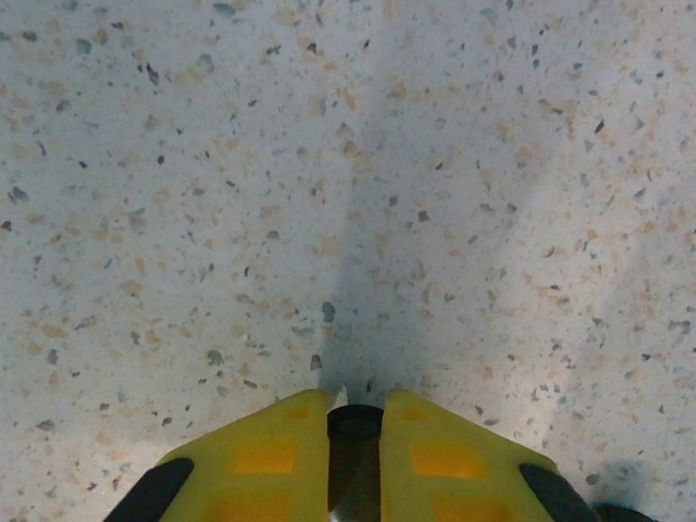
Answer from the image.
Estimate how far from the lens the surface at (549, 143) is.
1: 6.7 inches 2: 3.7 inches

2

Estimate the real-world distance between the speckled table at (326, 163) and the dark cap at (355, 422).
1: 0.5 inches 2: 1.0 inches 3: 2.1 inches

3

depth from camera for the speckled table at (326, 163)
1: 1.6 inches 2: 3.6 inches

2

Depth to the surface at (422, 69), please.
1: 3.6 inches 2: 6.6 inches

1

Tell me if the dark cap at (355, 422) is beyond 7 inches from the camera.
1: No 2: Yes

1

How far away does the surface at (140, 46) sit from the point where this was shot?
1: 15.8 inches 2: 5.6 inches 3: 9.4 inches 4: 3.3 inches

4

